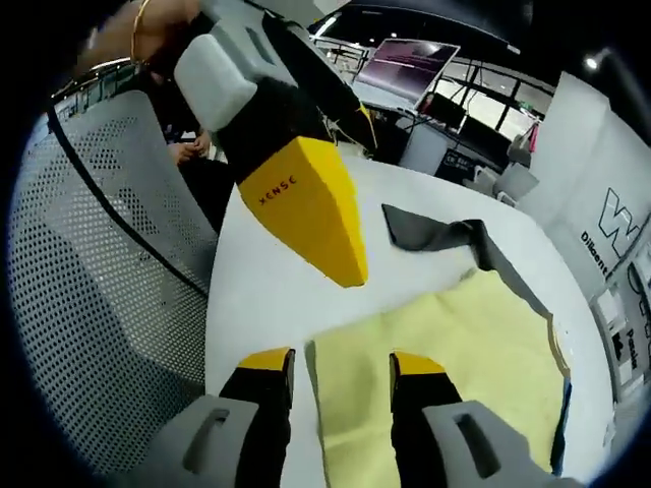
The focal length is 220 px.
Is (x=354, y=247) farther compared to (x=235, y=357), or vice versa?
(x=235, y=357)

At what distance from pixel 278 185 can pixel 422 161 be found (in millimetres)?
2263

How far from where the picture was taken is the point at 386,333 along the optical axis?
16.4 centimetres

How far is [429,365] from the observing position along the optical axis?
0.280 feet

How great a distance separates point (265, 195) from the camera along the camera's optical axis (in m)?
0.062

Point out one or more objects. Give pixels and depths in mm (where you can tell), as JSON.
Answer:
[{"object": "yellow shirt", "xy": [458, 356], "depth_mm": 161}, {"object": "grey mesh chair", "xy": [92, 264]}, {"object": "bracelet", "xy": [133, 37]}]

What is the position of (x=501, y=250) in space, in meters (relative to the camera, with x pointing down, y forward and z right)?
(-0.009, 0.338, 0.327)

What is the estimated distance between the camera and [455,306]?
203 millimetres

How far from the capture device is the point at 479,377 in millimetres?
148

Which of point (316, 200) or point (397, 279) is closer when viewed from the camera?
point (316, 200)

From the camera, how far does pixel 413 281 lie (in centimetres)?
21.6

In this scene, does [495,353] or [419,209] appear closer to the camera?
[495,353]

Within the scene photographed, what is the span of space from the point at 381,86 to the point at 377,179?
0.360 m

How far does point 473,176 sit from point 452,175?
0.255 meters

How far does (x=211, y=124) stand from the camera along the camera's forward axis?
47 millimetres

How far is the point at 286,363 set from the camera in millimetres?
92

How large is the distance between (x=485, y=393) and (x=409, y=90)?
59.7cm

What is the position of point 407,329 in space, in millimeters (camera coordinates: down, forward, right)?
(65, 171, 60)
